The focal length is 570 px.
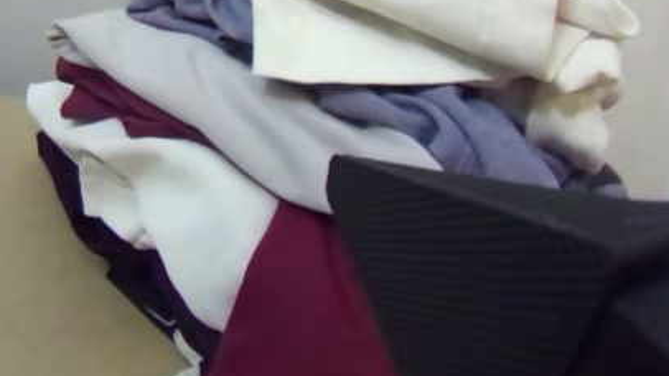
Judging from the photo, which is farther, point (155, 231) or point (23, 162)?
point (23, 162)

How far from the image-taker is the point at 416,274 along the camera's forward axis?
0.089m

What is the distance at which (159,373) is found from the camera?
26.5 cm

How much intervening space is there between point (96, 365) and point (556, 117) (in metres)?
0.228

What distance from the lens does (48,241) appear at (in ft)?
1.044

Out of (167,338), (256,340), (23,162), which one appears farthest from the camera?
(23,162)

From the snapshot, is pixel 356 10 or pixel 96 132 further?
pixel 96 132

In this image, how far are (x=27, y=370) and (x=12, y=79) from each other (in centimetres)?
41.2

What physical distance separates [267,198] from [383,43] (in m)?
0.078

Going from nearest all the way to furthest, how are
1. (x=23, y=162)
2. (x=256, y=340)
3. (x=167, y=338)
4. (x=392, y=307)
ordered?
(x=392, y=307) → (x=256, y=340) → (x=167, y=338) → (x=23, y=162)

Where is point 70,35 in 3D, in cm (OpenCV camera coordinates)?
(-13.8, -7.8, 26.5)

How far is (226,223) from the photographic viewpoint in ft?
0.758

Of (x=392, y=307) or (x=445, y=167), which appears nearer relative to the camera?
(x=392, y=307)

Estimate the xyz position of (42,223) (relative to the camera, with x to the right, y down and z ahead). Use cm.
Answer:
(-18.2, 3.0, 32.9)

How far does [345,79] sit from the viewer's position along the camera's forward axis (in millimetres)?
225

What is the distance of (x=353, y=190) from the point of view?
0.108m

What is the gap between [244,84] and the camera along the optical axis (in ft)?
0.811

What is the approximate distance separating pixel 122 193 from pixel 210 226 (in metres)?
0.069

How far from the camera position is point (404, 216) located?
3.59 inches

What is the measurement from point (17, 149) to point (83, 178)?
159 mm

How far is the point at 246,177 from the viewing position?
0.777ft

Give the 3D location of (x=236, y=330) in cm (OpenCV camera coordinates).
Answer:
(-3.6, 5.8, 22.3)

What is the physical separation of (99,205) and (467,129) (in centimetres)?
19.6
